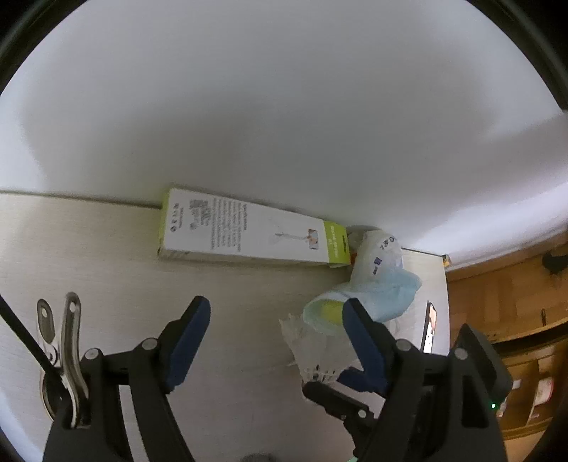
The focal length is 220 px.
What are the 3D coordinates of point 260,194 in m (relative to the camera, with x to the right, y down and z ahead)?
(-0.014, -0.042, 0.192)

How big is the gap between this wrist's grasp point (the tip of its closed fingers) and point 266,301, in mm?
92

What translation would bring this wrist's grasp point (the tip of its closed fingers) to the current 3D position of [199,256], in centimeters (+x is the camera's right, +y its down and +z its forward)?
(-6.4, -2.3, 4.3)

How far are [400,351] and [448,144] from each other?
162 millimetres

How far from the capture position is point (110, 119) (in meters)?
0.082

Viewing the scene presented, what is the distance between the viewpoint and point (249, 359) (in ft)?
0.629

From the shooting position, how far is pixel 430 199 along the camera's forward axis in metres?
0.215

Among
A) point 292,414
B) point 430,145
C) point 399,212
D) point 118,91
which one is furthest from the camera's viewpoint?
point 399,212

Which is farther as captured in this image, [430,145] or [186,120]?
[430,145]

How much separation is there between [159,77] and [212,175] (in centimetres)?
9.1

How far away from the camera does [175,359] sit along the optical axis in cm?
6.7

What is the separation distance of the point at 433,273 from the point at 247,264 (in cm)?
57.5

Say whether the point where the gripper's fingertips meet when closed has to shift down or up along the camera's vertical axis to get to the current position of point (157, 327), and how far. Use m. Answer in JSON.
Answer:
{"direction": "down", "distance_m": 0.039}

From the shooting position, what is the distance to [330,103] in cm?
10.0

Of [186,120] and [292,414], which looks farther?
[292,414]

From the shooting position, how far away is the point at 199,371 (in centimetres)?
16.1

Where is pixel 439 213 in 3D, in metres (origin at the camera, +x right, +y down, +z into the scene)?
(0.244, -0.043, 0.257)

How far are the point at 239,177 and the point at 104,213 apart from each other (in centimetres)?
13.3

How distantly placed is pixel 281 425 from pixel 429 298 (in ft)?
1.625

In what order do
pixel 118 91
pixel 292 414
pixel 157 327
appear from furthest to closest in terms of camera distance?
1. pixel 292 414
2. pixel 157 327
3. pixel 118 91

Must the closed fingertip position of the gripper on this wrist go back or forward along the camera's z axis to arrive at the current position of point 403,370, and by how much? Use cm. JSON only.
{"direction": "back", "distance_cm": 7.3}

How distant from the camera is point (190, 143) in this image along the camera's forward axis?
0.392 ft

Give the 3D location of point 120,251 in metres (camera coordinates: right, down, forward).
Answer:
(-0.138, 0.009, 0.157)

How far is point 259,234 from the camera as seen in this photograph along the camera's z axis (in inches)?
7.58

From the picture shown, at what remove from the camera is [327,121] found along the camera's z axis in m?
0.113

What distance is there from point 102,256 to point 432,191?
0.342 metres
